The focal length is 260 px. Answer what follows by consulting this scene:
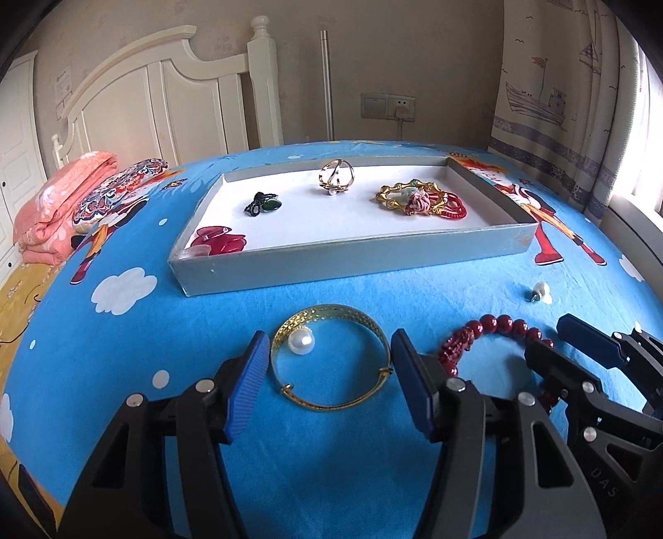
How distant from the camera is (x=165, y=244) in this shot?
8.75 inches

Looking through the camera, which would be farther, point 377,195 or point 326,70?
point 326,70

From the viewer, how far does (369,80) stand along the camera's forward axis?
0.634 metres

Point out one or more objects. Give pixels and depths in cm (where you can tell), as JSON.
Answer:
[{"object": "grey tray", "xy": [352, 261], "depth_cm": 16.4}, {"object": "curtain", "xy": [572, 104]}, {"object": "headboard", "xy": [174, 95], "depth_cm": 63.7}, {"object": "gold bangle", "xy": [332, 359]}]

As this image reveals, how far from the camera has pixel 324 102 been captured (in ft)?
2.176

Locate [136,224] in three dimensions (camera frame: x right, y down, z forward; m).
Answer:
(-0.263, -0.066, 0.269)

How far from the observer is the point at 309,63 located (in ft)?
2.003

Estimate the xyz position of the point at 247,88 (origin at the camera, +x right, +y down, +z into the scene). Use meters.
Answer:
(-0.272, -0.604, 0.646)

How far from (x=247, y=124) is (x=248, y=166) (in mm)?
504

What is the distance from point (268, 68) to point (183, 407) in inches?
33.61

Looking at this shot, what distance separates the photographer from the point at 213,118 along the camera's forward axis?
2.313 ft

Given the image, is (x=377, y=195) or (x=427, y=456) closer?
(x=427, y=456)

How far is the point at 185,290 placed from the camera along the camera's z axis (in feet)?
0.523

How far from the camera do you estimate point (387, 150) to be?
1.400 feet

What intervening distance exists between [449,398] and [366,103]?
85.4 cm

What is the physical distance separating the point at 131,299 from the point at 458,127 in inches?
37.23

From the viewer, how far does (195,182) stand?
1.153 ft

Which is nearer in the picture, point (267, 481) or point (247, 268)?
point (267, 481)
